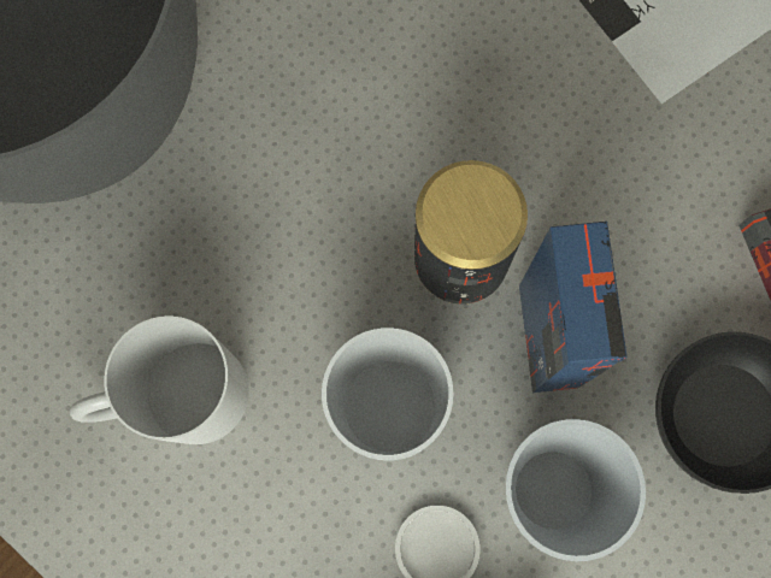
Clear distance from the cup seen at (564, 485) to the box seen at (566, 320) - 2.6 centimetres
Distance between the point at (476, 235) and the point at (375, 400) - 15.9 centimetres
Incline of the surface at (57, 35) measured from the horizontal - 0 degrees
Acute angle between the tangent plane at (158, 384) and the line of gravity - 90 degrees
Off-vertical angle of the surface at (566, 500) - 90 degrees
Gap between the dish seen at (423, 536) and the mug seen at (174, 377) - 13.0 centimetres
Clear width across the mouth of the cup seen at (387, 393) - 7.2 centimetres
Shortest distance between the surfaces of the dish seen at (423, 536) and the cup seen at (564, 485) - 2.9 centimetres
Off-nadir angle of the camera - 11 degrees
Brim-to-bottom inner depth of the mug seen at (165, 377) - 9.2 centimetres
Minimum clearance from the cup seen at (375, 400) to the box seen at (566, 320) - 5.8 centimetres
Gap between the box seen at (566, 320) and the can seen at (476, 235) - 1.1 centimetres
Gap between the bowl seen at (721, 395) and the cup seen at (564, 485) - 4.2 centimetres
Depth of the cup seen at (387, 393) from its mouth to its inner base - 9.4 centimetres
